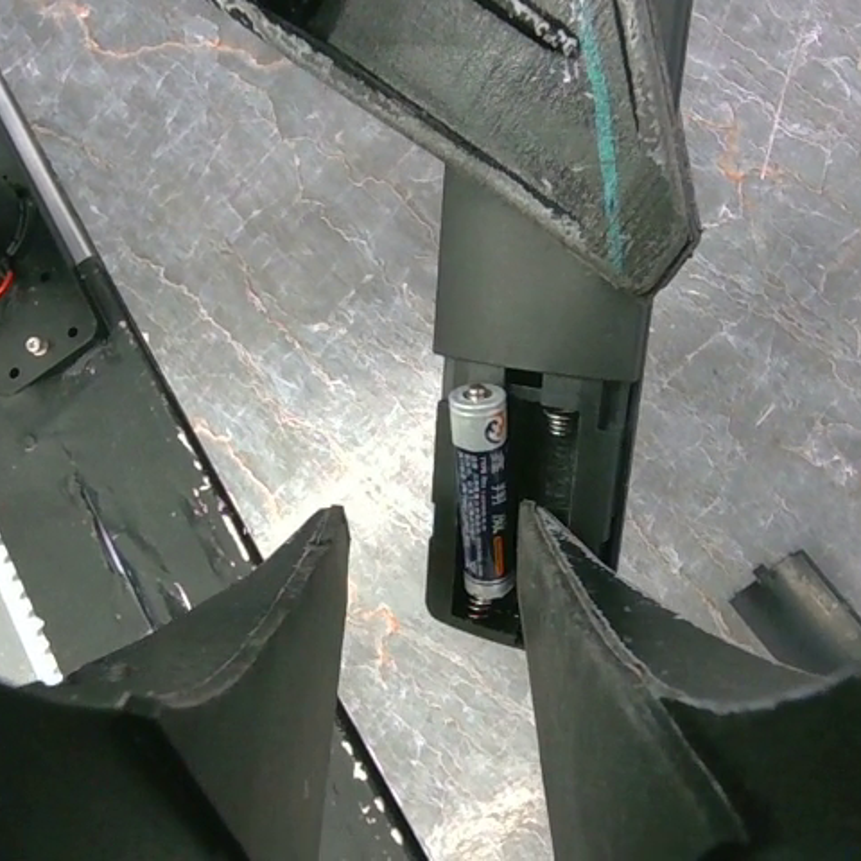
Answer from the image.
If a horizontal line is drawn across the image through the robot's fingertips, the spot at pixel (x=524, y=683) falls below it.
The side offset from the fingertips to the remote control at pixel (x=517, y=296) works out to 15 mm to the right.
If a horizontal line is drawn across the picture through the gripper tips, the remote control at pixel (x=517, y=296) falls above it.
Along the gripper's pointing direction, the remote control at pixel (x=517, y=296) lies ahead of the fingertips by 21 mm.
